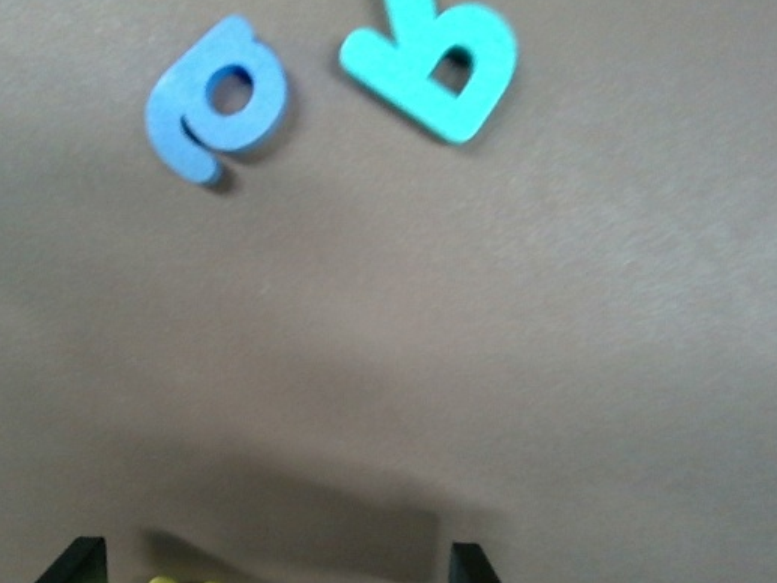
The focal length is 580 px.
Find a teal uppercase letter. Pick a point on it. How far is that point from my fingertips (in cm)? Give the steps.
Where the fingertips would meet: at (279, 570), depth: about 16.4 cm
Teal uppercase letter: at (396, 66), depth: about 12.3 cm
Ahead = object depth - fingertip depth = 12.3 - 16.4 = -4.1 cm
Right of the fingertips: about 2.7 cm
Down from the fingertips: about -12.2 cm
Total distance = sqrt(ahead^2 + right^2 + down^2) = sqrt((-4.1)^2 + 2.7^2 + (-12.2)^2) = 13.2 cm
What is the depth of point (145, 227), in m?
0.141
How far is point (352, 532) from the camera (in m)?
0.155
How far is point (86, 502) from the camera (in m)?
0.159
